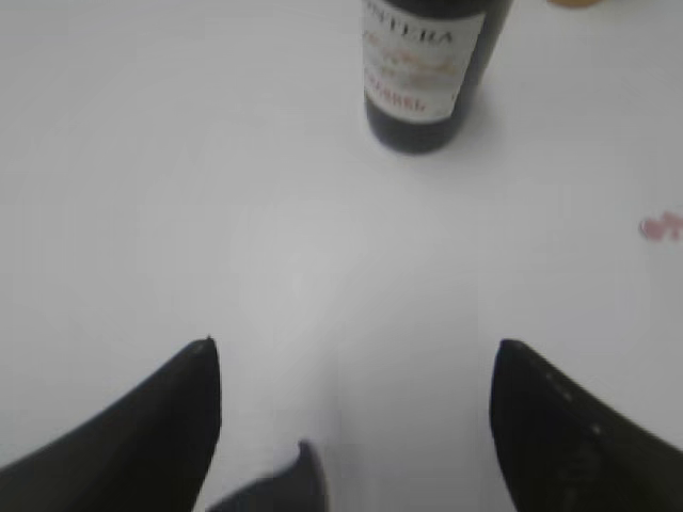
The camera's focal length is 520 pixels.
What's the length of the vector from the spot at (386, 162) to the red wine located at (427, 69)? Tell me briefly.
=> Approximately 3.4 in.
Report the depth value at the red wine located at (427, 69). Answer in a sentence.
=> It's 8.0 in away.
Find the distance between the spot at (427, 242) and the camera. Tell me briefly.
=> Somewhere near 10.7 in.
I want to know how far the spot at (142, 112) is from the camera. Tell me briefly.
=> Roughly 11.8 in.
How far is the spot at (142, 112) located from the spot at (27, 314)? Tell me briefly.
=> About 4.9 in apart.
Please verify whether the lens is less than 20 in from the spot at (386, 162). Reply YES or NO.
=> YES.
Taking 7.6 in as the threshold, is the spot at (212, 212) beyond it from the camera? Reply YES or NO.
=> YES.
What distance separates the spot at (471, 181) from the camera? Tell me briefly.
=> Close to 11.1 in.
